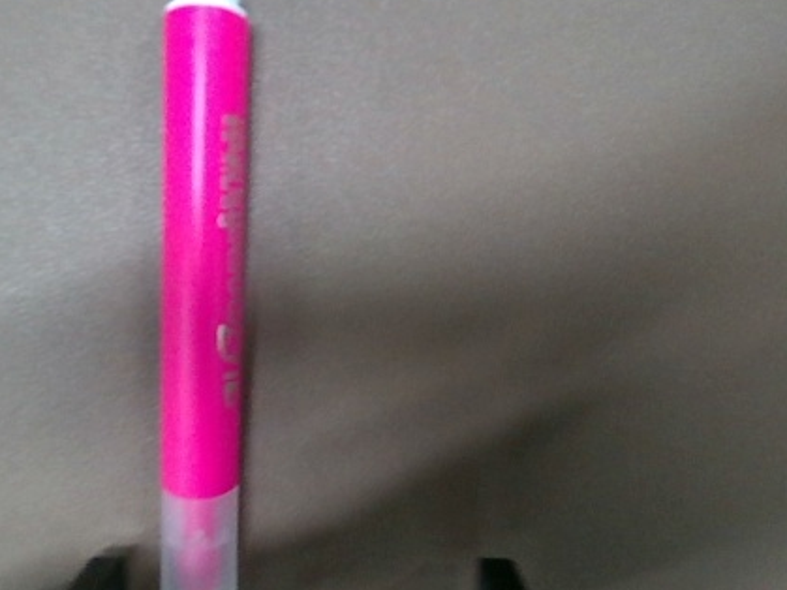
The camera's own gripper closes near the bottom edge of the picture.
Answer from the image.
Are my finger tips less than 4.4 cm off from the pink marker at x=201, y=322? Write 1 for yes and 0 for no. 0
